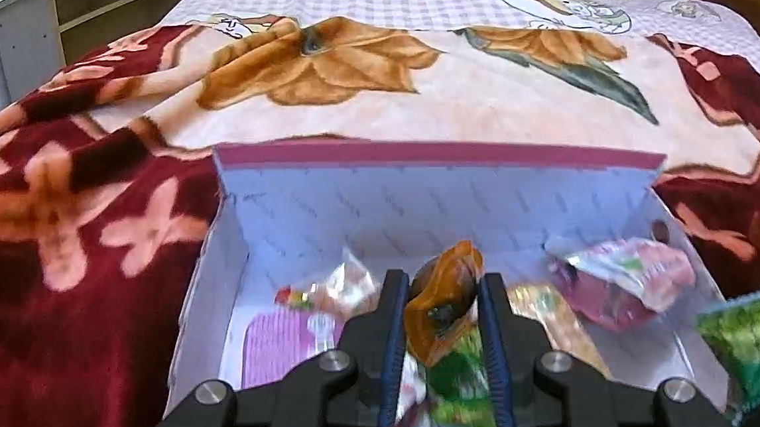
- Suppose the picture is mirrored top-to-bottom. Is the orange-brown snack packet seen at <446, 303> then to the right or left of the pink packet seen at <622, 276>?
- left
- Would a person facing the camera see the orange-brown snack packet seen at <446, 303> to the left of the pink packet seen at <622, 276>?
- no
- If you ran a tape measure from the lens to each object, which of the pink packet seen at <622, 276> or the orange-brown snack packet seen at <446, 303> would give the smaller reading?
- the orange-brown snack packet
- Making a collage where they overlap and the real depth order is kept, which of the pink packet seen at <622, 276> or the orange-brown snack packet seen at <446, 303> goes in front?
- the orange-brown snack packet
